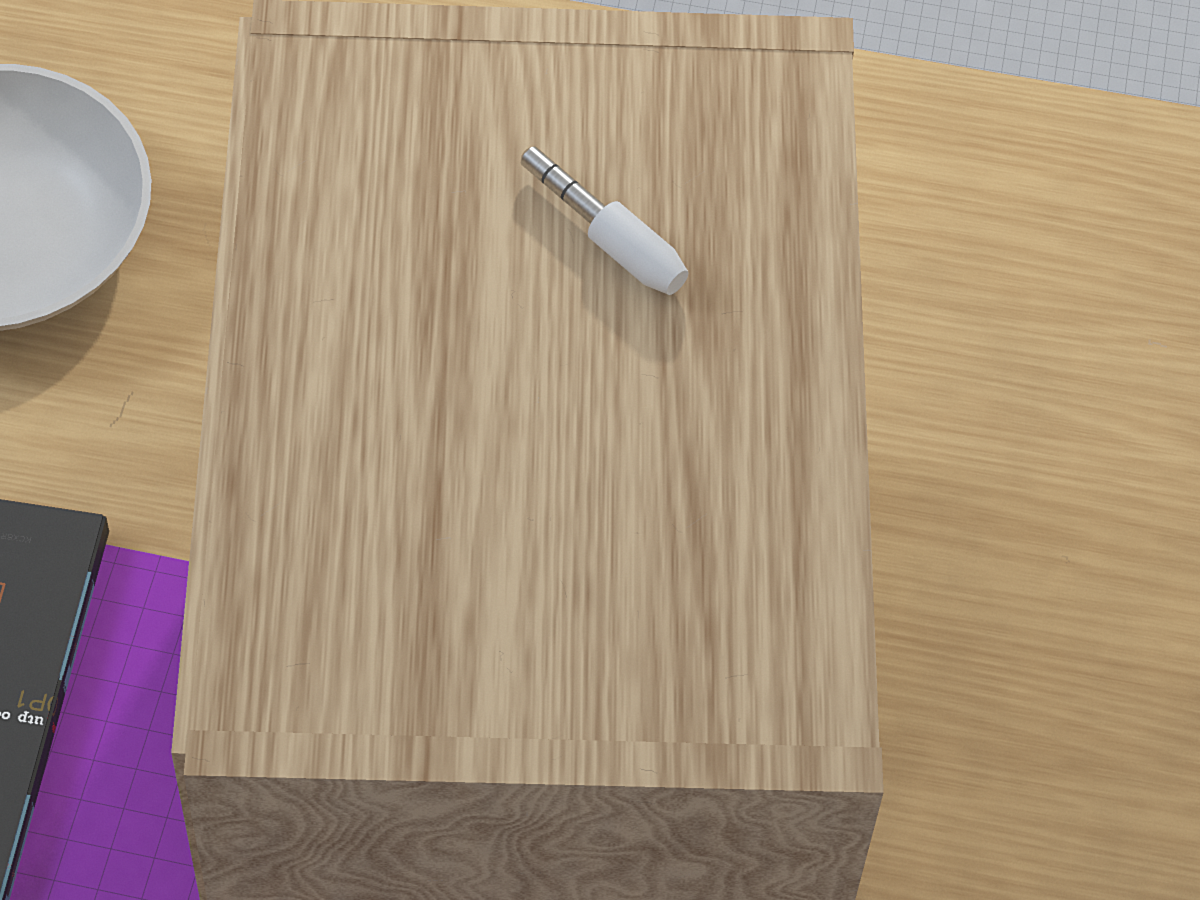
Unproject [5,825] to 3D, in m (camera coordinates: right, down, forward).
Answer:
(-0.185, 0.117, 0.962)

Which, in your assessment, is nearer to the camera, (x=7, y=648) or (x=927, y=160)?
(x=7, y=648)

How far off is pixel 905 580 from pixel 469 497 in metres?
0.284

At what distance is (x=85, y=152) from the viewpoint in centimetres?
109.8

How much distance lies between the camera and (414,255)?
2.698ft

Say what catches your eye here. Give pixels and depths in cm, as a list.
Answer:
- plug [613,228]: 81.5 cm

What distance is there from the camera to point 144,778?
984mm

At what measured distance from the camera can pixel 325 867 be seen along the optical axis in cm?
78.6

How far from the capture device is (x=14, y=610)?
1001 mm

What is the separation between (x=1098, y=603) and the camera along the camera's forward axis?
1.030 meters

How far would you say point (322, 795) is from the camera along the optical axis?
2.459 ft

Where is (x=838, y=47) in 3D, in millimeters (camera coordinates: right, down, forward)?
(67, -113, 863)

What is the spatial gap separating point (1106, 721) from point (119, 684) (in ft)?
1.055

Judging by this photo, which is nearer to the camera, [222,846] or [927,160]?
[222,846]

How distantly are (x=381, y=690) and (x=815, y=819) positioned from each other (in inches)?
4.38

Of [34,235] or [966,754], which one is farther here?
[34,235]

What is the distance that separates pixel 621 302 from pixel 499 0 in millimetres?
365

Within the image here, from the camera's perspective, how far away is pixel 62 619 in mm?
1000
